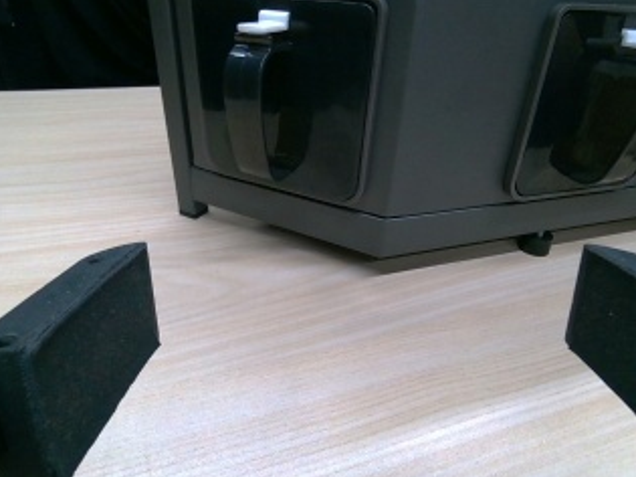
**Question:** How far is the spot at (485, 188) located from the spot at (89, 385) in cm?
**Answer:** 21.6cm

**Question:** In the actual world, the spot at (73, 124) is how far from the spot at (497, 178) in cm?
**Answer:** 39.7cm

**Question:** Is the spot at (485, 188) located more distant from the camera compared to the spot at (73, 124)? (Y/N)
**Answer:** N

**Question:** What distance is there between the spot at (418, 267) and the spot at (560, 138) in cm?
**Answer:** 10.1cm

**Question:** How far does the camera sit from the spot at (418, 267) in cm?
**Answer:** 24.8cm

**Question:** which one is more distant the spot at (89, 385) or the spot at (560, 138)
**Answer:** the spot at (560, 138)

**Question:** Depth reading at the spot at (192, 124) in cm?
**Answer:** 24.6cm

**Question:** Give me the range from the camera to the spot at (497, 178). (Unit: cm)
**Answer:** 23.6cm

